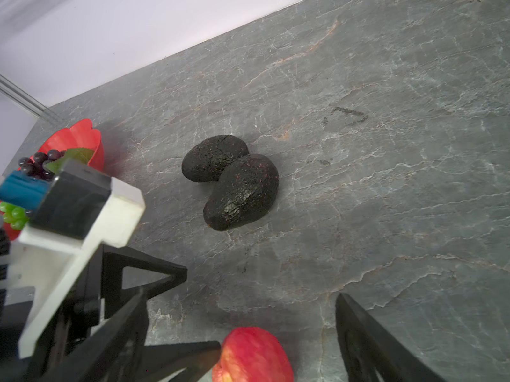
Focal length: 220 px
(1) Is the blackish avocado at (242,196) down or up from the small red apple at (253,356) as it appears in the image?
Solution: Up.
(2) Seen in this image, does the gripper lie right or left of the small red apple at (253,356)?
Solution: Left.
